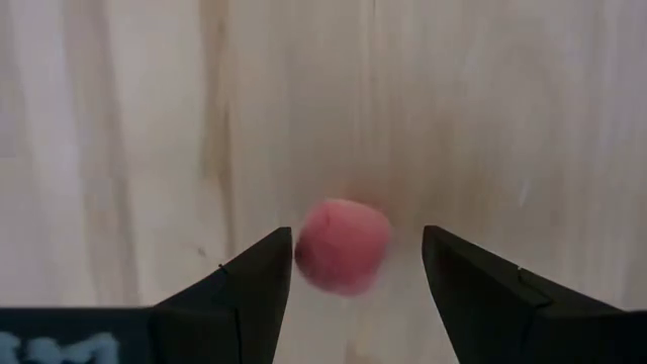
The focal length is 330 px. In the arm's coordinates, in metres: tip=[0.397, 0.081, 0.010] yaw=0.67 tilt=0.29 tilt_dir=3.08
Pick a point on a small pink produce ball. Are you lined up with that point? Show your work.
Small pink produce ball: pixel (345, 237)
Spot straight below the gripper: (356, 239)
Gap right in the picture ≈ -0.003 m
Gap up in the picture ≈ 0.001 m
Picture right, in the arm's axes = (cos(yaw), sin(yaw)) = (cos(0.67), sin(0.67)) = (0.784, 0.621)
Picture up, in the arm's axes = (-sin(yaw), cos(yaw)) = (-0.621, 0.784)
Move = gap right · picture right + gap up · picture up = -0.003 · (0.784, 0.621) + 0.001 · (-0.621, 0.784) = (-0.003, -0.001) m
Goal = tip + move = (0.397, 0.081) + (-0.003, -0.001) = (0.394, 0.080) m
Distance to move = √((-0.003)² + (-0.001)²) = 0.003 m
Lined up (within 0.02 m)? 0.003 < 0.02, so yes
